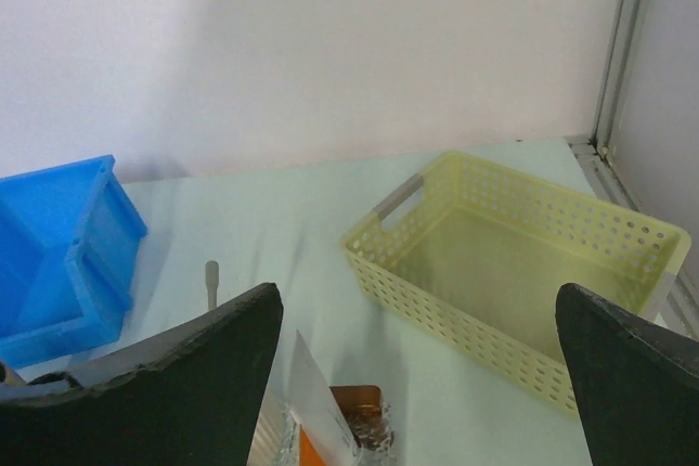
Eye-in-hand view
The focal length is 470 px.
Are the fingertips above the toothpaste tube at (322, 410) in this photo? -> Yes.
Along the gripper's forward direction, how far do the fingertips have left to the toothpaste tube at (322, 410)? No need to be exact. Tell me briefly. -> Around 2 cm to go.
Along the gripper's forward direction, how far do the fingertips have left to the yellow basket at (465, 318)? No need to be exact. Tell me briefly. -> Around 12 cm to go.
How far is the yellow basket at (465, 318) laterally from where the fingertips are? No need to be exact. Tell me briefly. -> Approximately 4 cm right.
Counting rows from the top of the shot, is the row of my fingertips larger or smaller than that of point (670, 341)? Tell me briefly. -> The row number is smaller for the fingertips.
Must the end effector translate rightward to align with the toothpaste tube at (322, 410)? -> no
